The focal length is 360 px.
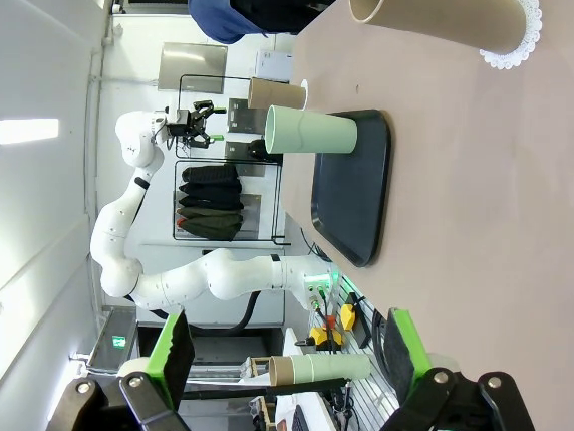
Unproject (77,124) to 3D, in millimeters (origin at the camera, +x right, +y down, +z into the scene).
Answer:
(-2038, -894, 3076)

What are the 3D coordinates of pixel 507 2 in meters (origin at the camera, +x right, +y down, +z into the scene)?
(0.202, -0.193, 0.247)

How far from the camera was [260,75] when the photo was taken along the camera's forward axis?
3957mm

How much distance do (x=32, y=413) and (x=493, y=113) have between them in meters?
3.277

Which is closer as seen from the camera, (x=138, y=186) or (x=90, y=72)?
(x=138, y=186)

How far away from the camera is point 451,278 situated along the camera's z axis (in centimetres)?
38.5

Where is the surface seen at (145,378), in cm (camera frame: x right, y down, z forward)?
(-4.0, 4.6, 9.0)

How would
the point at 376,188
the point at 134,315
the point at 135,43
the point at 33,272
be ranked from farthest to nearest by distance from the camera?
the point at 134,315, the point at 135,43, the point at 33,272, the point at 376,188

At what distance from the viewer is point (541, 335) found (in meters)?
0.250

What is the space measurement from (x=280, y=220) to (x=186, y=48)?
7.822 feet

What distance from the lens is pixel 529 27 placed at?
253mm

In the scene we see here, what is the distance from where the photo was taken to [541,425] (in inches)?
8.83

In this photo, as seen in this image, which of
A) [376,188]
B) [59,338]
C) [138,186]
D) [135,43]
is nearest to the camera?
[376,188]

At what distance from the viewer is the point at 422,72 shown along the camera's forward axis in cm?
43.9

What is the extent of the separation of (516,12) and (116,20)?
13.801ft

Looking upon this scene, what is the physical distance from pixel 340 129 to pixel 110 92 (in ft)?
12.286

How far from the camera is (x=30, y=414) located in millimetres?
2029

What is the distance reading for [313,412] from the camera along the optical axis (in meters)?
1.055

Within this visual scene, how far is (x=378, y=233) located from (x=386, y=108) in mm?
197

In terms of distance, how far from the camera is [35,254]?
2399 millimetres

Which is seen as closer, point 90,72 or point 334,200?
point 334,200

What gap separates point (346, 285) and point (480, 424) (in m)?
0.949

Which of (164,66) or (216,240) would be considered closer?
(164,66)
